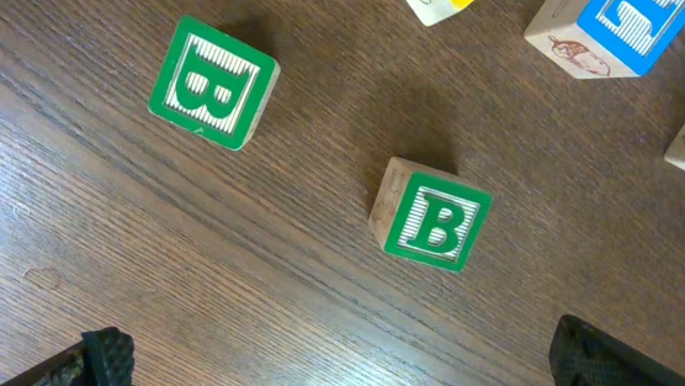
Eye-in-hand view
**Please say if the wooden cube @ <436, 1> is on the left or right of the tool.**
Right

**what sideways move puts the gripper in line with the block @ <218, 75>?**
Left 3.3 centimeters

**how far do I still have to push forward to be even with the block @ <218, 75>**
5.4 centimeters

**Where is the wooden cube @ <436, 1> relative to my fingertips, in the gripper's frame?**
Right 3.5 centimeters, up 7.5 centimeters, forward 7.2 centimeters

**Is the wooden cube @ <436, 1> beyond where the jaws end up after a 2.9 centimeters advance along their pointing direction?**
Yes

